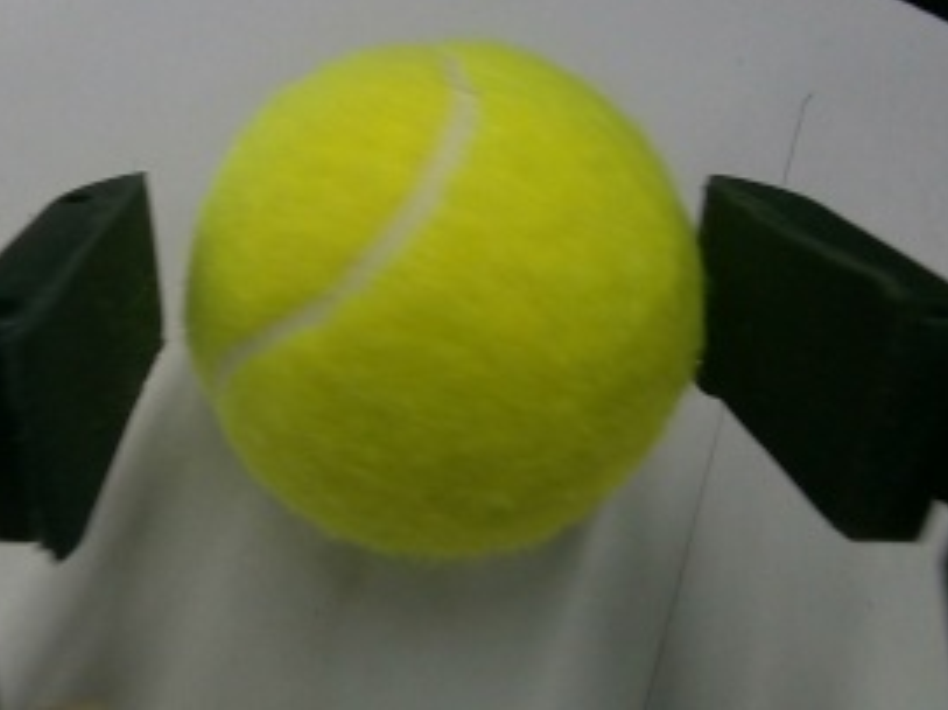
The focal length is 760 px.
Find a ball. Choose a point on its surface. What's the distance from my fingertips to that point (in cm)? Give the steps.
Where the fingertips would meet: at (407, 257), depth ≈ 10.8 cm
Ball: at (446, 299), depth ≈ 7.3 cm
Ahead = object depth − fingertip depth = 7.3 − 10.8 = -3.5 cm
Right of the fingertips ≈ 0.2 cm
Down from the fingertips ≈ 0.5 cm
Total distance = √(ahead² + right² + down²) = √((-3.5)² + 0.2² + 0.5²) = 3.5 cm
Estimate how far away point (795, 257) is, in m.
0.083
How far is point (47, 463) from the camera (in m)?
0.075
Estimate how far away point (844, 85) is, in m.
0.200
